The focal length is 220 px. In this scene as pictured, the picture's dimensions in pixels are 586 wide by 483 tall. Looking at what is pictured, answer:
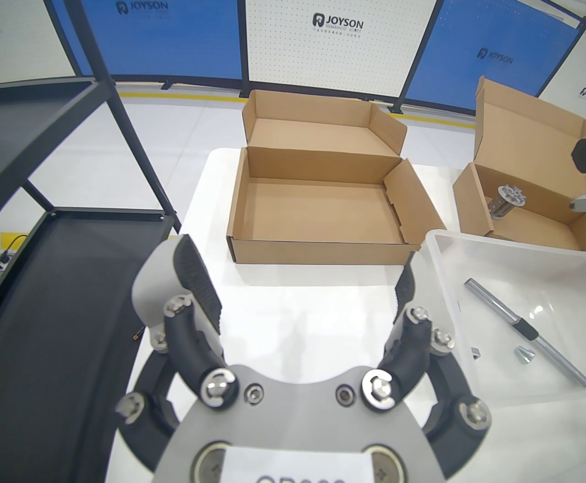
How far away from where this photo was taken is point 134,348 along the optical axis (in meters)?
0.384

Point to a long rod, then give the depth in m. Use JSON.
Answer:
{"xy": [517, 319], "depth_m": 0.312}

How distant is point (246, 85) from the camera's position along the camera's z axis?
5.867 feet

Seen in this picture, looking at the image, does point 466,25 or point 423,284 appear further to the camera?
point 466,25

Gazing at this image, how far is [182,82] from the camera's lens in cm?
173.6

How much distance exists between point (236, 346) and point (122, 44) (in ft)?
7.729

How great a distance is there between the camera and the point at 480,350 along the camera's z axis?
295mm

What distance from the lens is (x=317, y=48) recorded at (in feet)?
5.314

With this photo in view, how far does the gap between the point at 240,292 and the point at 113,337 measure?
0.955ft

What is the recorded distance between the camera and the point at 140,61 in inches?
62.88

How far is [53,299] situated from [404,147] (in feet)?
6.686

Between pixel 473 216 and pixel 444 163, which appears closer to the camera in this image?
pixel 473 216

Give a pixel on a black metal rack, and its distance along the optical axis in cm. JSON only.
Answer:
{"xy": [54, 257], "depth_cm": 48.5}

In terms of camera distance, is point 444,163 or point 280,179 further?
point 444,163

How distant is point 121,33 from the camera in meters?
1.434

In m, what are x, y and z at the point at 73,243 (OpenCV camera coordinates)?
(-0.537, -0.001, 0.513)

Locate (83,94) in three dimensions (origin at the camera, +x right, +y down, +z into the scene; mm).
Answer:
(-320, -229, 309)

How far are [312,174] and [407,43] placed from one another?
6.628 ft

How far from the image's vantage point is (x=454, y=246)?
301mm
